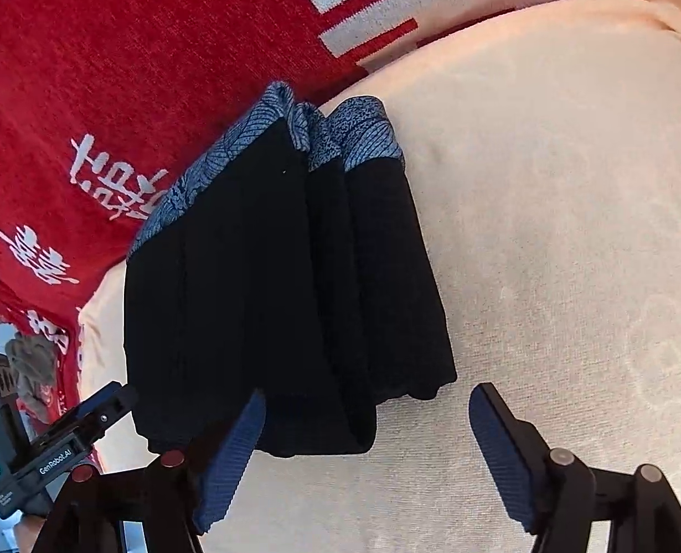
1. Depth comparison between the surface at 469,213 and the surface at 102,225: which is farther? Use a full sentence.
Of the surface at 469,213 and the surface at 102,225, the one with the larger depth is the surface at 102,225.
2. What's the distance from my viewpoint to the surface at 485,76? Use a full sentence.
The photo places the surface at 485,76 at a depth of 6.1 inches.
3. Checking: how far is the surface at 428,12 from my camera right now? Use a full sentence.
From the look of it, the surface at 428,12 is 5.4 inches from the camera.
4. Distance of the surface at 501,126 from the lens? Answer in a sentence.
The distance between the camera and the surface at 501,126 comes out to 5.9 inches.
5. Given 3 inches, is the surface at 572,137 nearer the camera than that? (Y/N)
N
